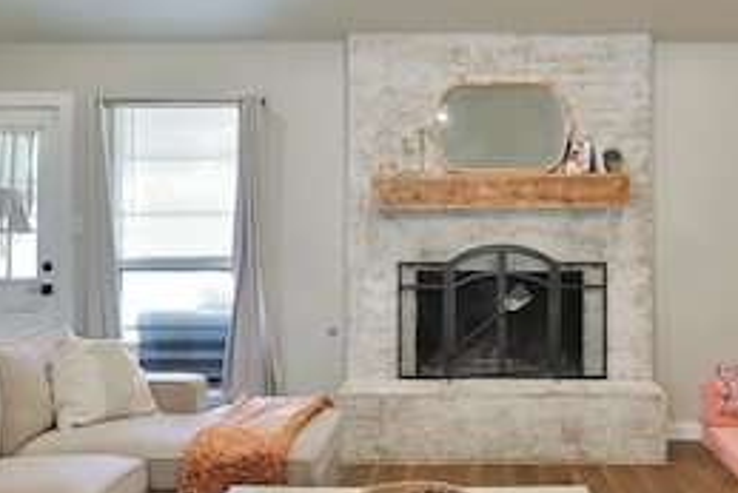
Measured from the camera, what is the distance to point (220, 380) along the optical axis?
5785 millimetres

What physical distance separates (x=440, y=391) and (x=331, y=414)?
3.57 feet

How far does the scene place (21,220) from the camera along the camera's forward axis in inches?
228

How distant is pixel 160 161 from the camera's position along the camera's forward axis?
5763mm

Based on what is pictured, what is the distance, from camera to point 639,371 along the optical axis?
5.19m

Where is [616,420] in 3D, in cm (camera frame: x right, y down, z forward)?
(140, 97, 488)

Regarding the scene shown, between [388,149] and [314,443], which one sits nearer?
[314,443]

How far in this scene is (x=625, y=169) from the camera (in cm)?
518

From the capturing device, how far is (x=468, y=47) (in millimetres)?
5292

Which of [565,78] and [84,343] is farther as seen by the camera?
[565,78]

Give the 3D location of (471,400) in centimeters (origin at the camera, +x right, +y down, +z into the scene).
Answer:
(60, 85, 500)

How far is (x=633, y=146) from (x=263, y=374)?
8.60 ft

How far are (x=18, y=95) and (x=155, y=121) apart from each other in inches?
32.6

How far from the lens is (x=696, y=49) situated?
17.0 ft

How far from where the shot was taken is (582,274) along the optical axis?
5.27 metres

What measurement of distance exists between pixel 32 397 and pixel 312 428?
45.9 inches

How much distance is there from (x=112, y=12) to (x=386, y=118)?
1.73m

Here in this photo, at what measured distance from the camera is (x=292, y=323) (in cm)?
567

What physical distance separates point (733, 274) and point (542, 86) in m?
1.66

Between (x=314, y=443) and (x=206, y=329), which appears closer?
(x=314, y=443)

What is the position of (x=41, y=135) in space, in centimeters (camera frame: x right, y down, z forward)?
(-200, -71, 578)
